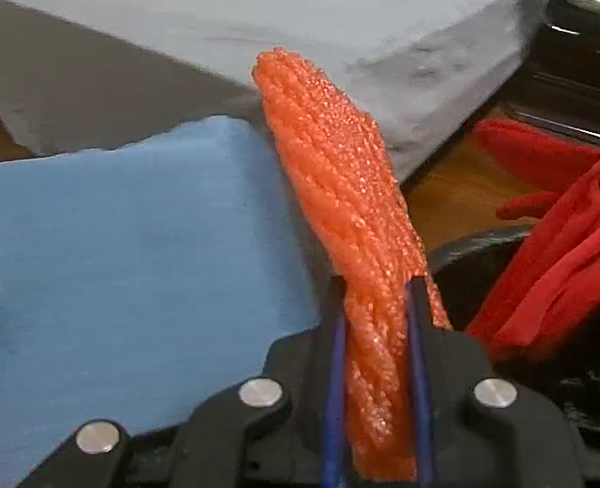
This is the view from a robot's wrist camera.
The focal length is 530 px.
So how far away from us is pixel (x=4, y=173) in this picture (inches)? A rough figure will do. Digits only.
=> 17
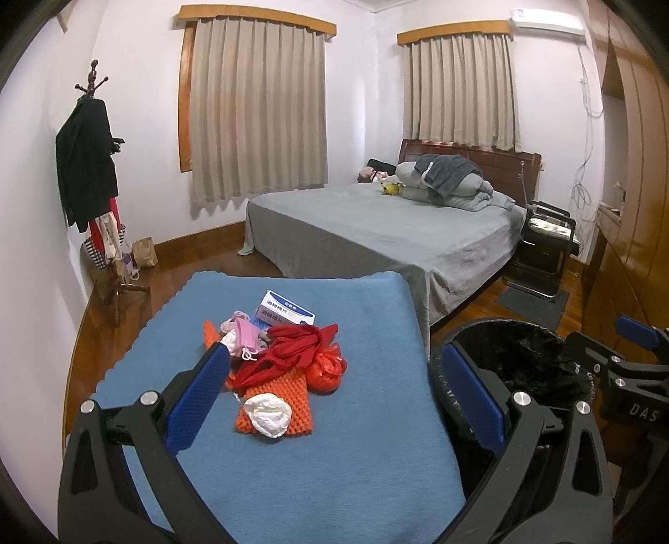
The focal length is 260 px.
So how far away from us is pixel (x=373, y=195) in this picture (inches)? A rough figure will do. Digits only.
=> 83
